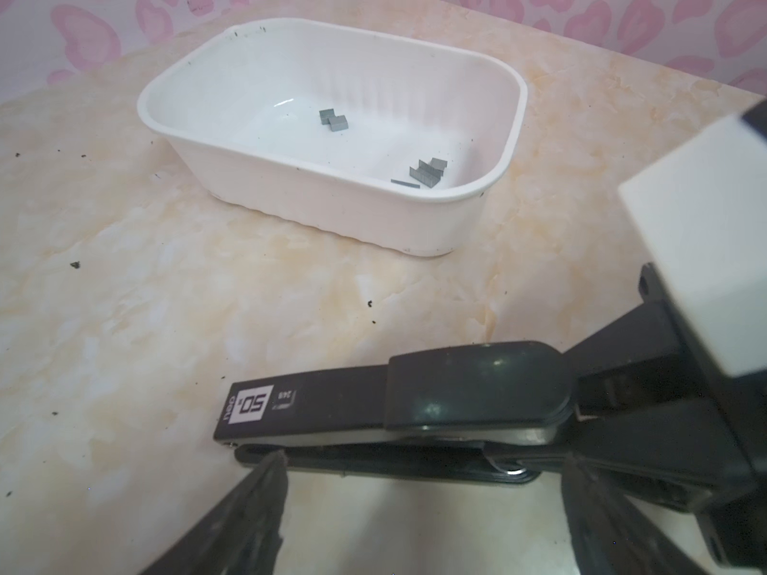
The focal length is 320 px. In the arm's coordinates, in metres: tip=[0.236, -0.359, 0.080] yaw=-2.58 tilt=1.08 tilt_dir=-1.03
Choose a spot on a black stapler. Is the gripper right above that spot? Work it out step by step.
Black stapler: at (422, 403)
Going straight down, the gripper lands at: (415, 495)
Error right in the image: about 0.001 m
Error up in the image: about 0.020 m
Image right, in the arm's axes = (cos(yaw), sin(yaw)) = (cos(-2.58), sin(-2.58)) = (-0.846, -0.533)
Image up, in the arm's axes = (-sin(yaw), cos(yaw)) = (0.533, -0.846)
Move = error right * image right + error up * image up = 0.001 * (-0.846, -0.533) + 0.020 * (0.533, -0.846) = (0.010, -0.017) m
Goal = tip + move = (0.236, -0.359) + (0.010, -0.017) = (0.246, -0.376) m
Length of the move = sqrt(0.010^2 + (-0.017)^2) = 0.01972 m
Lined up (within 0.02 m)? 0.01972 < 0.02, so yes
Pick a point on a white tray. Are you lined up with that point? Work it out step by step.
White tray: at (322, 209)
Going straight down, the gripper lands at: (415, 495)
Error right in the image: about -0.060 m
Error up in the image: about 0.147 m
Image right, in the arm's axes = (cos(yaw), sin(yaw)) = (cos(-2.58), sin(-2.58)) = (-0.846, -0.533)
Image up, in the arm's axes = (-sin(yaw), cos(yaw)) = (0.533, -0.846)
Move = error right * image right + error up * image up = -0.060 * (-0.846, -0.533) + 0.147 * (0.533, -0.846) = (0.129, -0.092) m
Goal = tip + move = (0.236, -0.359) + (0.129, -0.092) = (0.365, -0.451) m
Length of the move = sqrt(0.129^2 + (-0.092)^2) = 0.158 m
Lined up (within 0.02 m)? 0.158 >= 0.02, so no
